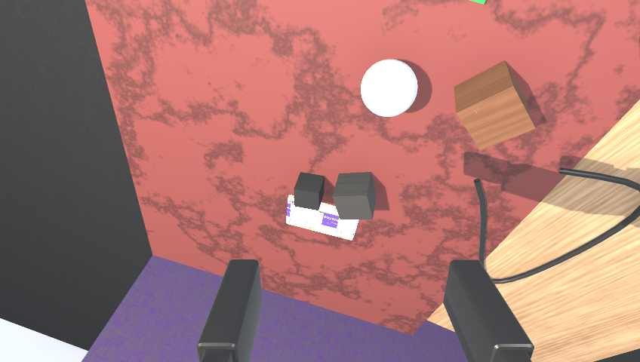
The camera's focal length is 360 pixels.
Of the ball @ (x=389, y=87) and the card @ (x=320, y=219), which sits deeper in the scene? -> The card.
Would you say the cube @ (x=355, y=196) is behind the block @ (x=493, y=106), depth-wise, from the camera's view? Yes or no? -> Yes.
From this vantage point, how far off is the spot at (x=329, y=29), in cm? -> 27.7 centimetres.
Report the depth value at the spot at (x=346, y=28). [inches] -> 10.8 inches.
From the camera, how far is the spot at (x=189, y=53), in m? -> 0.319 metres.
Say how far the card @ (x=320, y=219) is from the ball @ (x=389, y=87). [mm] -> 217 millimetres.
